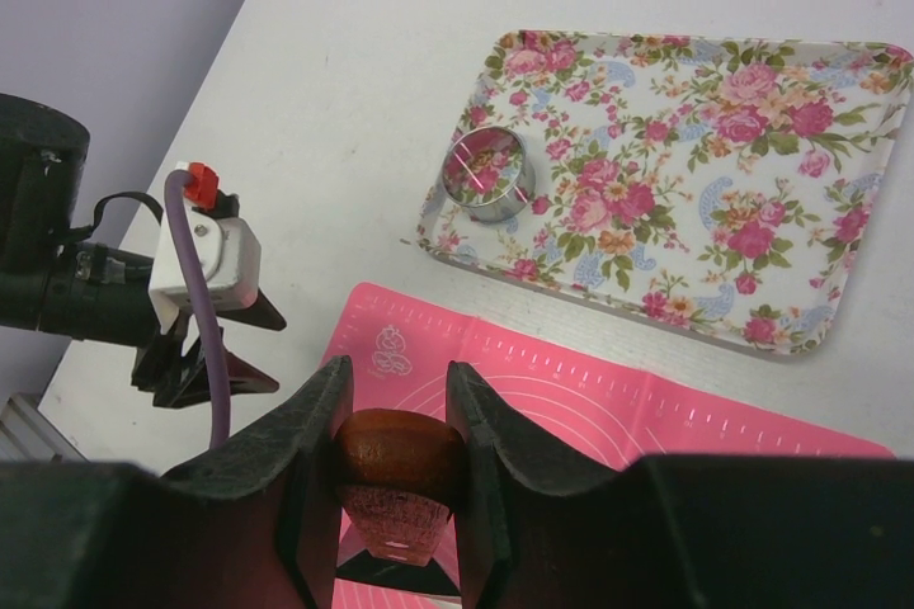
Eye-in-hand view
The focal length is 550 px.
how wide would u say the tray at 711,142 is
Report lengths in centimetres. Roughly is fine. 21 cm, roughly.
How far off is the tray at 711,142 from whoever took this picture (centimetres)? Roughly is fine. Roughly 39 cm.
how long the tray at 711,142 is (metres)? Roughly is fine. I make the tray at 711,142 about 0.30 m.
